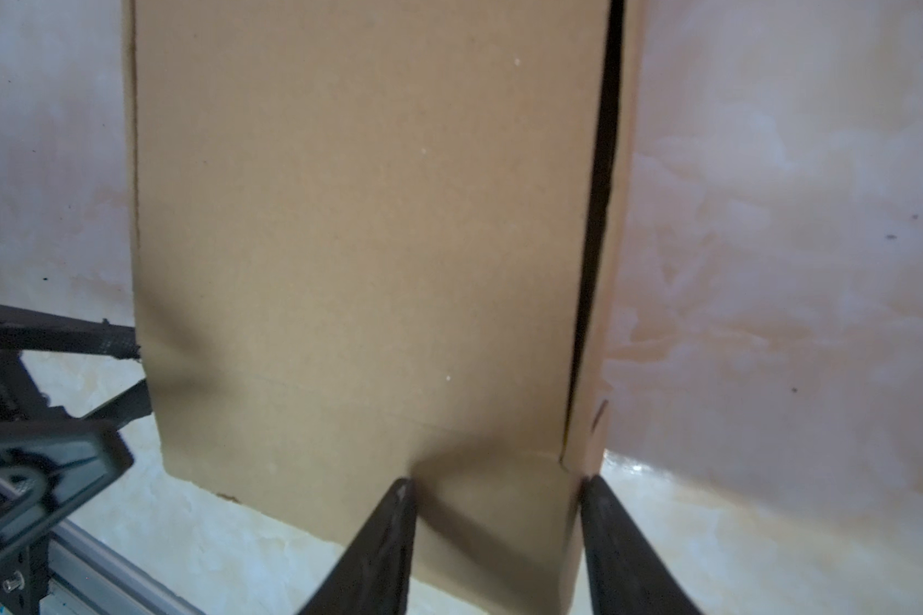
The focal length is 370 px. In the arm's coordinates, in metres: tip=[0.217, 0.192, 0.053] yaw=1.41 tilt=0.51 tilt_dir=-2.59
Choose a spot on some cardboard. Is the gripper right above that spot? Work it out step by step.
Cardboard: at (368, 106)
Where the gripper would land: (490, 498)
Error right in the picture ≈ -0.028 m
Error up in the picture ≈ 0.092 m
Picture right, in the arm's axes = (cos(yaw), sin(yaw)) = (cos(1.41), sin(1.41)) = (0.160, 0.987)
Picture up, in the arm's axes = (-sin(yaw), cos(yaw)) = (-0.987, 0.160)
Move = error right × picture right + error up × picture up = -0.028 × (0.160, 0.987) + 0.092 × (-0.987, 0.160) = (-0.095, -0.013) m
Goal = tip + move = (0.217, 0.192) + (-0.095, -0.013) = (0.122, 0.179) m
Distance to move = √((-0.095)² + (-0.013)²) = 0.096 m
Lined up (within 0.02 m)? 0.096 ≥ 0.02, so no
